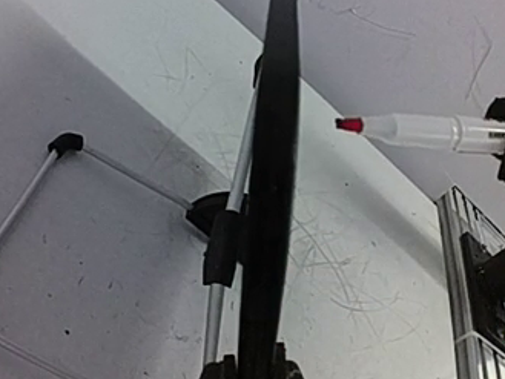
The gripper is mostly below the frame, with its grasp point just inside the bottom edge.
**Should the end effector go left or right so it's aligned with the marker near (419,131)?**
Pretty sure it's right.

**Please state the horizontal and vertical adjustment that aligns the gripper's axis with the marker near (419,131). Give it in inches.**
Move the gripper 1.7 inches right and 1.0 inches up.

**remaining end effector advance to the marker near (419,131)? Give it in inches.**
Approximately 2.2 inches.

